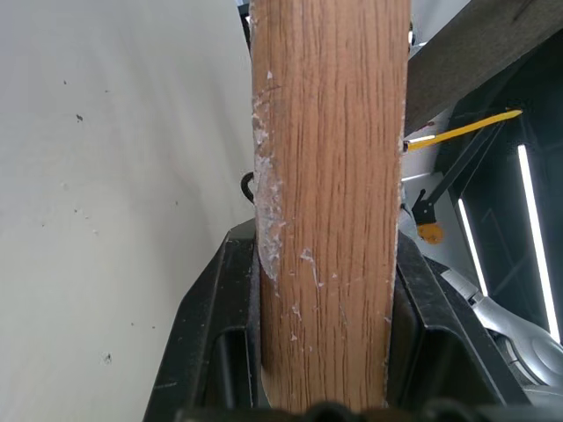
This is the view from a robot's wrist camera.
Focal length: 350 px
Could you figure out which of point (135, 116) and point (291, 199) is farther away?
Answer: point (135, 116)
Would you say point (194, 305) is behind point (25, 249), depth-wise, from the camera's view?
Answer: no
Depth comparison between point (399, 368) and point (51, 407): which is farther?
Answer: point (51, 407)
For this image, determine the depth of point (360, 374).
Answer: 0.066 m
